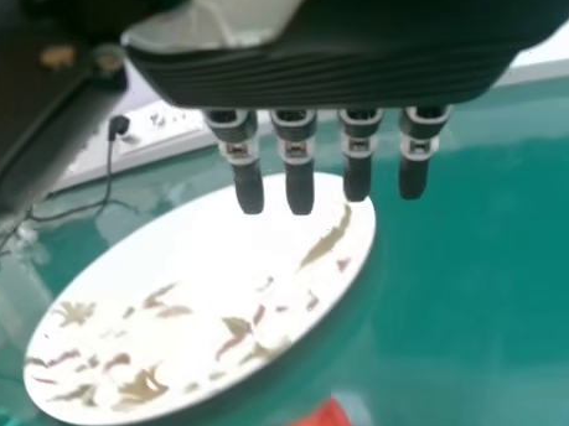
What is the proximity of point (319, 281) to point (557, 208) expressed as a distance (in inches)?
6.42

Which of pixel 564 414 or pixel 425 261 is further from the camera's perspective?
pixel 425 261

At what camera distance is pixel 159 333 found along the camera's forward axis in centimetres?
31.0

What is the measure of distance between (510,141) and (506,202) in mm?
101

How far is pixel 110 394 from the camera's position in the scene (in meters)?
0.268

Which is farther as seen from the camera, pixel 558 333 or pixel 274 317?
pixel 274 317

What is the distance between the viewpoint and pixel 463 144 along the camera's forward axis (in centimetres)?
40.4

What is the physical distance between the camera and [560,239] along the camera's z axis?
24.4 centimetres

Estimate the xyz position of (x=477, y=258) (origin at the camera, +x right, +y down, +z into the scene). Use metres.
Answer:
(0.114, 0.026, 0.261)

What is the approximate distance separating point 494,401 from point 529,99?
0.369m

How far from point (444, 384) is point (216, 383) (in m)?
0.113

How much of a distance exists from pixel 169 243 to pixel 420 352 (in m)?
0.279

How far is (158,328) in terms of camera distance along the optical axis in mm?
317

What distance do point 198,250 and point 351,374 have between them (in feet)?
0.696

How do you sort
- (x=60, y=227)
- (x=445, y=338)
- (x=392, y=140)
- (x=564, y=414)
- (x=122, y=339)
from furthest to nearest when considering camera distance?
(x=60, y=227) → (x=392, y=140) → (x=122, y=339) → (x=445, y=338) → (x=564, y=414)

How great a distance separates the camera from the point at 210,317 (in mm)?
306

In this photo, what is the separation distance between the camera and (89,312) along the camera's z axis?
14.67 inches

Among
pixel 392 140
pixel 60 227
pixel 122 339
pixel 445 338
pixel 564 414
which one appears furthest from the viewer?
pixel 60 227

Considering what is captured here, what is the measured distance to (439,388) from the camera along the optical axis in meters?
0.195

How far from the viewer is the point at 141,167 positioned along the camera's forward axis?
79.1cm

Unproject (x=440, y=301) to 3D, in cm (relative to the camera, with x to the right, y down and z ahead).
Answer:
(8.5, 4.8, 24.3)

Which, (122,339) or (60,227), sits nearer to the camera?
(122,339)

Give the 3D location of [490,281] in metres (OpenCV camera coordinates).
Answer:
(0.113, 0.038, 0.240)
